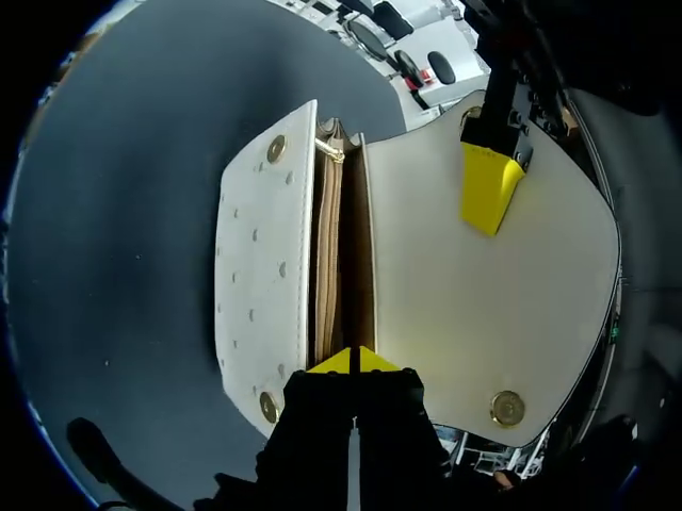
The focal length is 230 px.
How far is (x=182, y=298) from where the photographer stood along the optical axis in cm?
15.7

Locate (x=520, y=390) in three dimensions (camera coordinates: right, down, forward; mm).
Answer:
(79, 59, 72)

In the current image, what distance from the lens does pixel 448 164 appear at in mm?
109

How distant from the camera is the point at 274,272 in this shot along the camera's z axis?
11.0cm

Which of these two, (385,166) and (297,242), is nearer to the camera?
(297,242)

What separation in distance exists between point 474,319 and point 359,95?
47.2 cm

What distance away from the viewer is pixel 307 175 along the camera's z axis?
10.6 cm

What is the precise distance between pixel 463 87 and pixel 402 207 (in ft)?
12.16

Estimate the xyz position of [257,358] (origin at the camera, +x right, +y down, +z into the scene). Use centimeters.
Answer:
(-5.5, 5.4, 11.3)

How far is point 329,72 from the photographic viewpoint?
310mm

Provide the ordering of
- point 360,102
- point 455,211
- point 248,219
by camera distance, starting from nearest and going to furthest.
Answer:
1. point 455,211
2. point 248,219
3. point 360,102

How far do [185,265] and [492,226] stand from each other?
0.23m

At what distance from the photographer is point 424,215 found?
0.407ft

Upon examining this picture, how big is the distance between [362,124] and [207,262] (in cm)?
36.6

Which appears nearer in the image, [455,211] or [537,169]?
[537,169]

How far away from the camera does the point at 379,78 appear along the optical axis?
0.45m

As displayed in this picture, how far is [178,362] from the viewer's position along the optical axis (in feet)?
0.47
